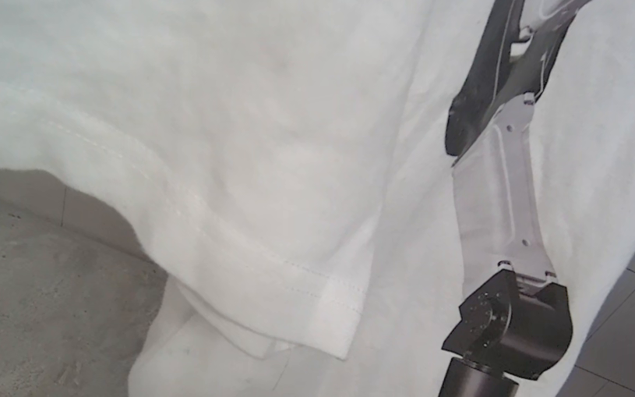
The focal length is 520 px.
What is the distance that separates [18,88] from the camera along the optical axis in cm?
12.5

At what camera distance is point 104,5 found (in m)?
0.125

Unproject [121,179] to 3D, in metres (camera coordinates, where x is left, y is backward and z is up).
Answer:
(0.051, -0.139, 0.004)

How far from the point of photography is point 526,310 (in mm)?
273

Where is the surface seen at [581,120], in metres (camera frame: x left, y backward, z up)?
(-0.115, -0.239, 0.030)

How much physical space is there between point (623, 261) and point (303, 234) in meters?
0.194

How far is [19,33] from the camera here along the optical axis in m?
0.120

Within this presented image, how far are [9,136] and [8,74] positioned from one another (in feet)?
0.046

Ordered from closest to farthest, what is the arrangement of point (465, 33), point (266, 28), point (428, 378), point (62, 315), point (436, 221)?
point (266, 28) < point (465, 33) < point (436, 221) < point (428, 378) < point (62, 315)

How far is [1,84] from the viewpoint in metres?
0.124

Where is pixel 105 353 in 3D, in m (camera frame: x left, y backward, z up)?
(0.177, -0.418, -0.122)

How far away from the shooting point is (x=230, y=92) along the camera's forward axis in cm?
12.8

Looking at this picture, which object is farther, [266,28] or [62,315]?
[62,315]

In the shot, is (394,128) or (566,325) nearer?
(394,128)

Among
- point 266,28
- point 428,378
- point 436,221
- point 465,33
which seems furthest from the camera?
point 428,378

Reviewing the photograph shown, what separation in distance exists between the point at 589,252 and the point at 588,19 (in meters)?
0.101

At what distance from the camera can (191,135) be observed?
133mm

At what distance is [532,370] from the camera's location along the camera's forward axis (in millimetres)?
275

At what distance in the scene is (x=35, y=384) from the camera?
1.219 ft

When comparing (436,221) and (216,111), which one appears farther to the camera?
(436,221)

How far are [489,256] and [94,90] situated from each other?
208mm
